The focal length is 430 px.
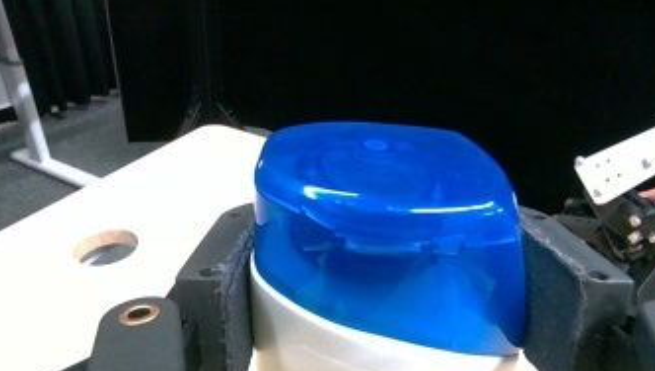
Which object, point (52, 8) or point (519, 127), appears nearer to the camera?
point (519, 127)

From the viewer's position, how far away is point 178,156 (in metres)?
0.490

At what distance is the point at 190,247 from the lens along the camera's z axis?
0.363 meters

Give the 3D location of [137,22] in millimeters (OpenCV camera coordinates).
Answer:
(-574, -491, 1334)

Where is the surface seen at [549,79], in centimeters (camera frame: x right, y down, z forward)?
(51.1, -24.3, 97.4)

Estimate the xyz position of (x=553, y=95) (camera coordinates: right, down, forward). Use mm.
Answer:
(525, -208, 982)

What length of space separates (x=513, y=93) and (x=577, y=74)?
13.9 centimetres

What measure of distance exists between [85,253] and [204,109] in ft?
3.691

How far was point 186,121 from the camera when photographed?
144.8 cm

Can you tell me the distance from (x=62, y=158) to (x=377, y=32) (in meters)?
1.301

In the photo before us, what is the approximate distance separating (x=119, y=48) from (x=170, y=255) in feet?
4.056

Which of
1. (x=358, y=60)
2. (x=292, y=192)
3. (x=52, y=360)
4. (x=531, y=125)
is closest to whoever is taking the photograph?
(x=292, y=192)

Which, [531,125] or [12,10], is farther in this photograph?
[12,10]

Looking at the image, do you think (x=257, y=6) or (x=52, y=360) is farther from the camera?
(x=257, y=6)

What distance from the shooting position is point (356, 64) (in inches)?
48.03

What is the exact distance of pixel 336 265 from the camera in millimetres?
69

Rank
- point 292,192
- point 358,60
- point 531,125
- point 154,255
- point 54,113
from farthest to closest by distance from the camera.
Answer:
point 54,113 > point 358,60 > point 531,125 > point 154,255 > point 292,192

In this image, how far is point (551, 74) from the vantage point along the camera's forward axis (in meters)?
0.967

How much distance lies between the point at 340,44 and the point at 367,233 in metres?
1.226

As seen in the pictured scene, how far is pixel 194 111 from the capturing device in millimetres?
1430

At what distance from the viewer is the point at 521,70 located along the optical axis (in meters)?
0.999

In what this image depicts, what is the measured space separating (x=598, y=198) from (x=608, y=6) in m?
0.812

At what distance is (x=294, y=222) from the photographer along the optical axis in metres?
0.071
